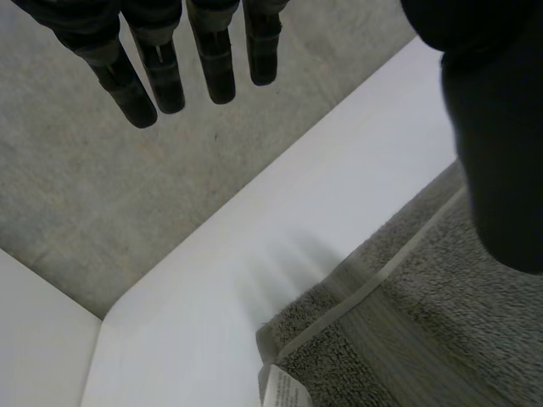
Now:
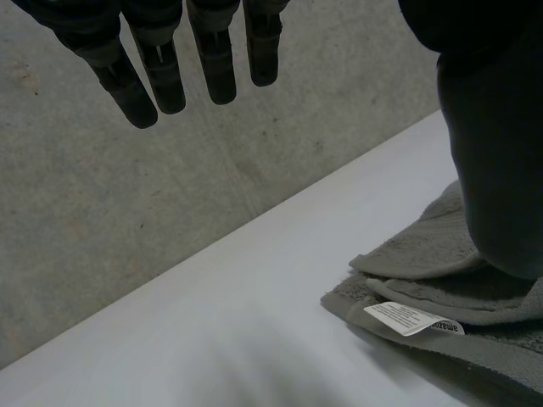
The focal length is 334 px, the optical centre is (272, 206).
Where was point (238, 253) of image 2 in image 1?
[334, 145]
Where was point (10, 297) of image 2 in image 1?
[110, 229]
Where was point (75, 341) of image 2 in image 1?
[183, 261]
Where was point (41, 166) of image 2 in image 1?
[97, 86]
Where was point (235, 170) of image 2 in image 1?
[305, 51]
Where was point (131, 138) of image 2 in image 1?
[181, 33]
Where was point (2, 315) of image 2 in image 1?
[108, 246]
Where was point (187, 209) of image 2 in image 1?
[259, 108]
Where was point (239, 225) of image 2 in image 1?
[319, 118]
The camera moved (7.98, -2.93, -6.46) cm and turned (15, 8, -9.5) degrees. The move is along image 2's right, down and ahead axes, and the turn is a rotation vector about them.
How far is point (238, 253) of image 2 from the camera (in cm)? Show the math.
In image 1: (334, 145)
Lens distortion: small
Without the rotation = (334, 145) rotated by (-15, -8, 9.5) degrees = (288, 240)
Disparity in x = 288 - 238 = 50 px
Pixels from centre = 288 - 272 = 16 px
Depth = (focal length × move right - pixels from centre × move ahead) / disparity = (334 × 7.98 - 16 × (-6.46)) / 50 = (2665.32 - (-103.36)) / 50 = 2768.68 / 50 = 55.4 cm
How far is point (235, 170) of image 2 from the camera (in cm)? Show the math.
In image 1: (305, 51)
Lens distortion: small
Without the rotation = (305, 51) rotated by (-15, -8, 9.5) degrees = (274, 151)
Disparity in x = 274 - 235 = 39 px
Pixels from centre = 274 - 272 = 2 px
Depth = (focal length × move right - pixels from centre × move ahead) / disparity = (334 × 7.98 - 2 × (-6.46)) / 39 = (2665.32 - (-12.92)) / 39 = 2678.24 / 39 = 68.7 cm
